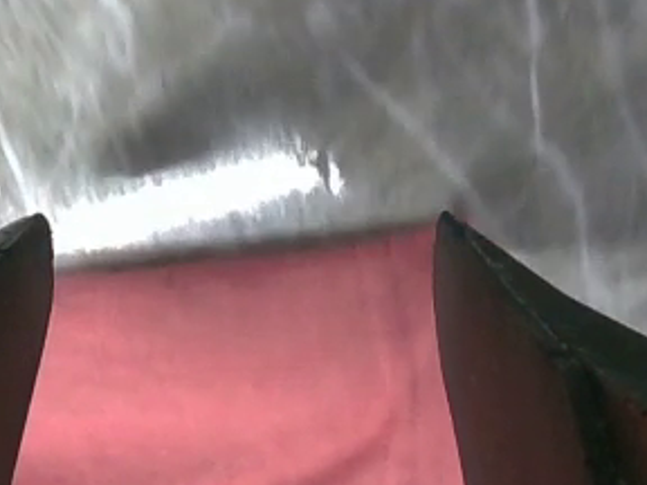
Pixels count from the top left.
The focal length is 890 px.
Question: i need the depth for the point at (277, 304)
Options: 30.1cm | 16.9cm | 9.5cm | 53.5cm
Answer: 16.9cm

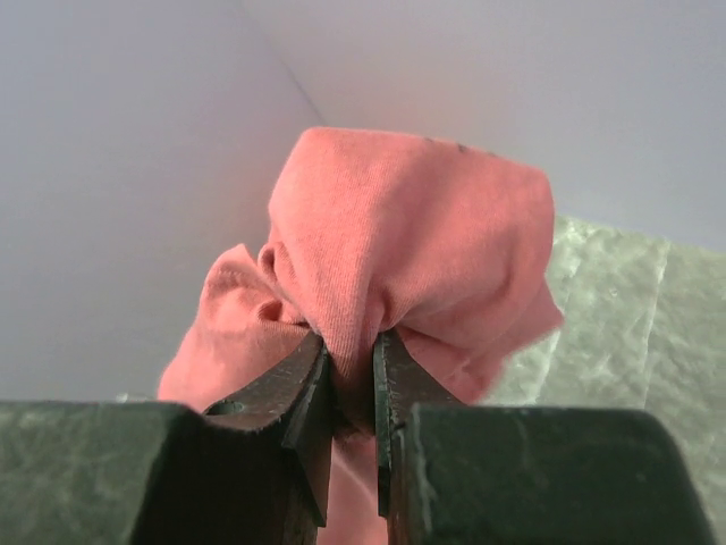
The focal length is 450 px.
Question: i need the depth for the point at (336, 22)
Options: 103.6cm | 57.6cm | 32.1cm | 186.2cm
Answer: 57.6cm

